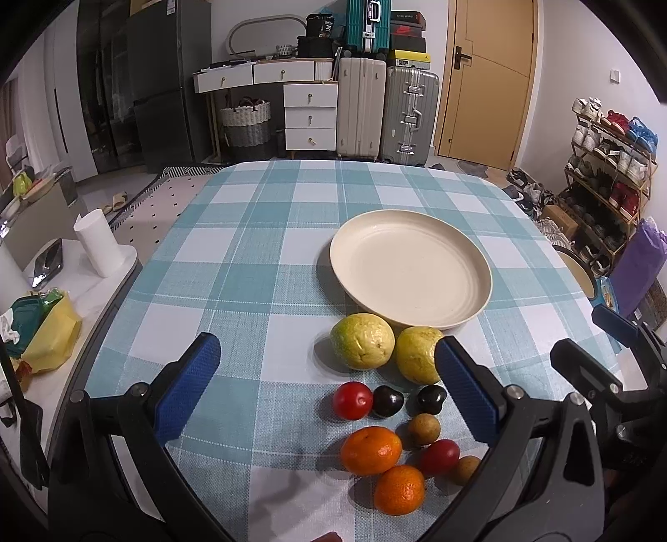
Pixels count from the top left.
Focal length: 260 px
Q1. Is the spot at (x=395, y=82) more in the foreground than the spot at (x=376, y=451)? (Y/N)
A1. N

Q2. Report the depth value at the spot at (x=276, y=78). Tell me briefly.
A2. The scene depth at the spot at (x=276, y=78) is 4.8 feet.

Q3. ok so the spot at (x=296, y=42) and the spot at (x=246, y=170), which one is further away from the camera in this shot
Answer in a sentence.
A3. For the spot at (x=296, y=42) versus the spot at (x=246, y=170), the deeper object is the spot at (x=296, y=42).

